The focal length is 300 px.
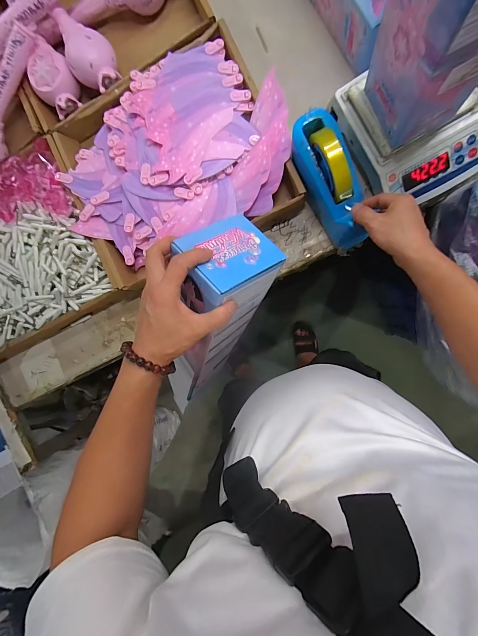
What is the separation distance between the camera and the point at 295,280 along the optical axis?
1238mm

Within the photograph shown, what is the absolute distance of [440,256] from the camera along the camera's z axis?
0.340 m

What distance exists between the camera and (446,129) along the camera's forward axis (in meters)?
0.451

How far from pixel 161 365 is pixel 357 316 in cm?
105.6

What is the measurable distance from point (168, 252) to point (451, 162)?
1.554 feet

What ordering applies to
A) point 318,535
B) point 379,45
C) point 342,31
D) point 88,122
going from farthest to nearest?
1. point 88,122
2. point 342,31
3. point 379,45
4. point 318,535

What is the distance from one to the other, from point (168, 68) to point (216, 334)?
50.4 cm

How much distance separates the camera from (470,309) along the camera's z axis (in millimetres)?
324

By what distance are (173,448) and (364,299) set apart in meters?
1.079

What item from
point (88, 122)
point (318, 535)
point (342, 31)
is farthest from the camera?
point (88, 122)

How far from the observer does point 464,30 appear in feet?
0.855

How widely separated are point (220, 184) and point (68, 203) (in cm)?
29.8

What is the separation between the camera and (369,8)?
1.404 feet

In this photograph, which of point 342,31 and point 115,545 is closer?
point 115,545

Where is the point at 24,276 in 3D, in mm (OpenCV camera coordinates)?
(-440, -86, 608)

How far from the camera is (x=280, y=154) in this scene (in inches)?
19.44

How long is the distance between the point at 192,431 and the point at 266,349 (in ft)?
1.664

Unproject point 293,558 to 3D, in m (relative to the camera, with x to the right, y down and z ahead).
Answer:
(0.033, 0.146, 0.180)

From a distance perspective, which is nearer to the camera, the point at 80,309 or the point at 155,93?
the point at 155,93

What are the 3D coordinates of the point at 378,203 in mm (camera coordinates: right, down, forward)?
(194, -160, 413)

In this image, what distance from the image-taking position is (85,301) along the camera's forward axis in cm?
59.4

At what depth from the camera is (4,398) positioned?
2.247 feet

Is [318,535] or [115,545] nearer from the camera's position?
[318,535]
